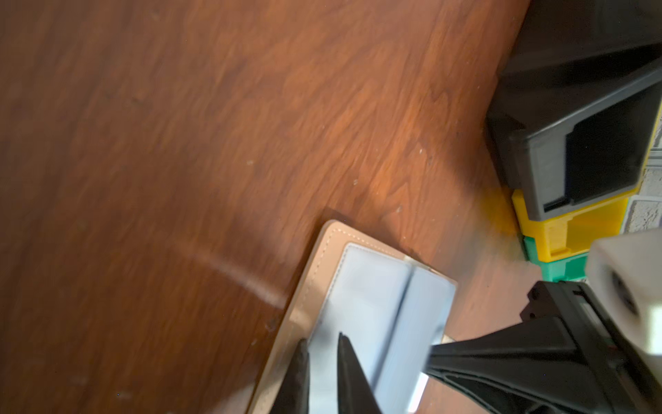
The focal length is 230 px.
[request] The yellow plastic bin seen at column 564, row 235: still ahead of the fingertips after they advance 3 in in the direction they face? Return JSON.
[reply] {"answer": true}
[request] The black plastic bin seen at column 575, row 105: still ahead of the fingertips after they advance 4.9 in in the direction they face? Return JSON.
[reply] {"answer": false}
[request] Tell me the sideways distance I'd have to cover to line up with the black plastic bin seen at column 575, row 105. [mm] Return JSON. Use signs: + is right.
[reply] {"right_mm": 141}
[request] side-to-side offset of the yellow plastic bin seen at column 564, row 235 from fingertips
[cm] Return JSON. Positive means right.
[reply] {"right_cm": 25.3}
